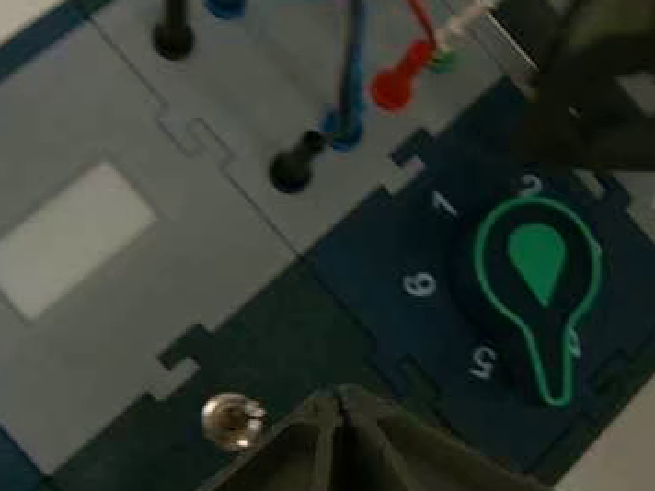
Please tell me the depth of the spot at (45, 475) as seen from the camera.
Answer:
About 22.4 centimetres from the camera.
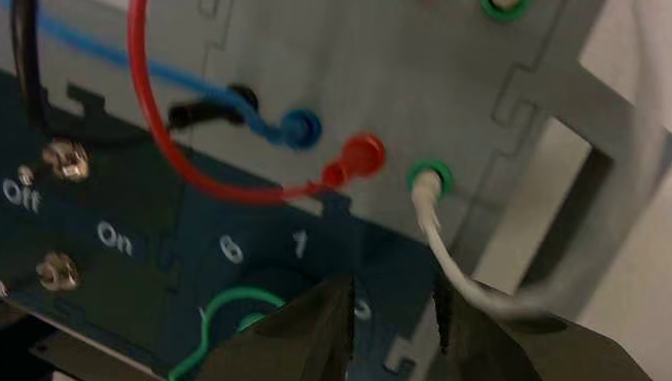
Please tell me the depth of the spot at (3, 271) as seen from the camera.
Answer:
About 21.7 centimetres from the camera.
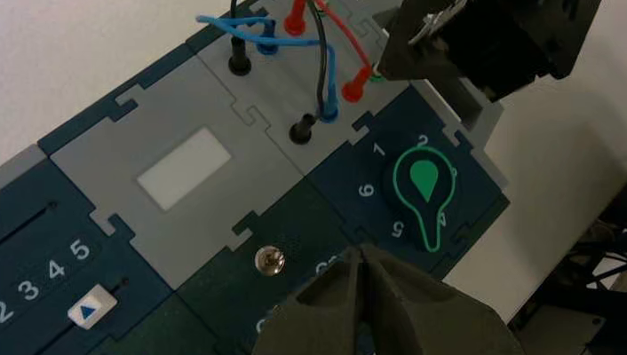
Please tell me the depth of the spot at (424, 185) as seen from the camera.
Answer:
About 23.5 centimetres from the camera.
